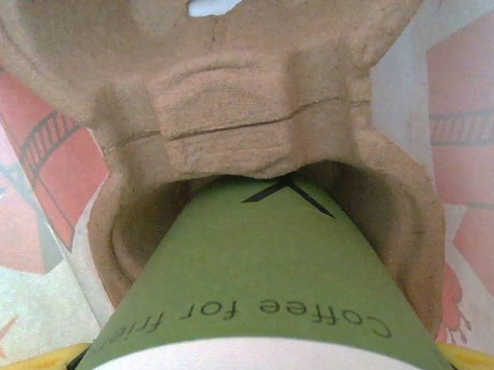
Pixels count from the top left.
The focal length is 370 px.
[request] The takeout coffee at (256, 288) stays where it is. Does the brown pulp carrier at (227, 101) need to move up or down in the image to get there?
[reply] down
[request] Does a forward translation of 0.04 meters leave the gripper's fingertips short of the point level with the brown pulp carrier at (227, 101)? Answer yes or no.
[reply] no
